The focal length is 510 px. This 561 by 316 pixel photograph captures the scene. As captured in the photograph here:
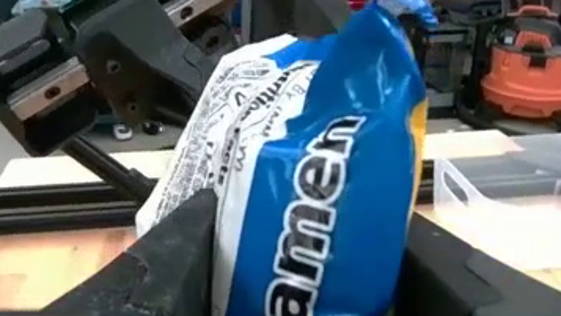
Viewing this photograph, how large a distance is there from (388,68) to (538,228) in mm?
486

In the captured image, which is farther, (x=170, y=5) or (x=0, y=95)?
(x=170, y=5)

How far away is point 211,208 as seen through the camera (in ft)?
0.302

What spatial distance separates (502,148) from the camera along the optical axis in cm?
64.0

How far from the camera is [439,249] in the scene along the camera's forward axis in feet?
0.256

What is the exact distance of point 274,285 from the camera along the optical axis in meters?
0.077

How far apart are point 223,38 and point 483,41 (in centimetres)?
297.2

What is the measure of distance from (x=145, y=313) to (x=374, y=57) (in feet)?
0.169

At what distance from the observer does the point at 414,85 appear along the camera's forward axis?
3.12 inches

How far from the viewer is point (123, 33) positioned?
16.0 centimetres

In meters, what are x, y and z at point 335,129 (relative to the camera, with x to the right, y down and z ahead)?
(0.008, -0.004, 0.078)

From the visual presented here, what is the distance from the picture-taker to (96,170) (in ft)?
1.732

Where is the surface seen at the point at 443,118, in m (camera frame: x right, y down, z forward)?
(0.880, -0.220, 2.873)

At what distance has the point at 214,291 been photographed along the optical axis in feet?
0.274

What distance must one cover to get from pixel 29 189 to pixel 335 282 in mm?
594

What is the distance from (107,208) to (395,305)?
0.527m

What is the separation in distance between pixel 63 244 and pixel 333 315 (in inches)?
20.45

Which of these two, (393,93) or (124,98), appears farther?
(124,98)

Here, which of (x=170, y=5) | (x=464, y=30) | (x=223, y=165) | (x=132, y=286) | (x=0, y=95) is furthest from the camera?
(x=464, y=30)

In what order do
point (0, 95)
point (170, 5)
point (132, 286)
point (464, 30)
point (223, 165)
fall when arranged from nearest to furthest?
point (132, 286)
point (223, 165)
point (0, 95)
point (170, 5)
point (464, 30)

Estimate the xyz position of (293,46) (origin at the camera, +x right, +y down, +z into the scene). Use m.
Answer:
(0.002, -0.023, 0.106)

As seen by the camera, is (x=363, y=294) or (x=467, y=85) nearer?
(x=363, y=294)

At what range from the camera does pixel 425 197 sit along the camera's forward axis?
0.619 meters
